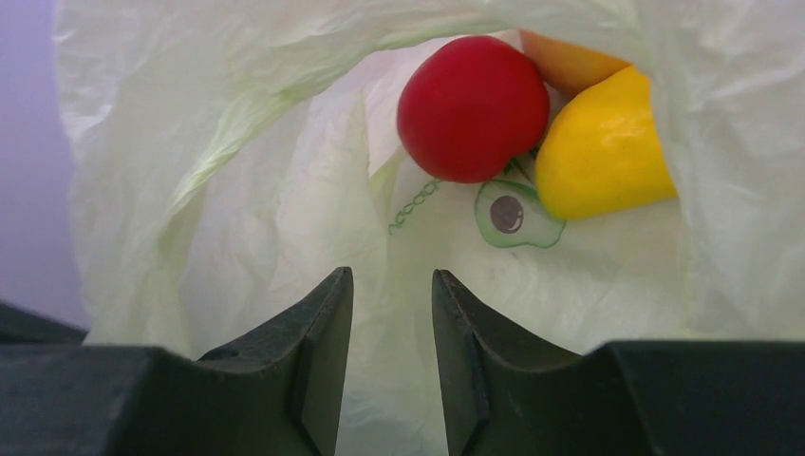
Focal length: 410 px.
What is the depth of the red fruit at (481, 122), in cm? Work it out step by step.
True span ~ 6.7 cm
Edges: (430, 57), (510, 159)
Apparent span = sqrt((510 - 430)**2 + (159 - 57)**2) = 130 px
Depth = focal length * true span / apparent span = 410 * 6.7 / 130 = 21.1 cm
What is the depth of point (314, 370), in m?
0.078
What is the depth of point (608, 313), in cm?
19.9
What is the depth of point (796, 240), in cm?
15.8
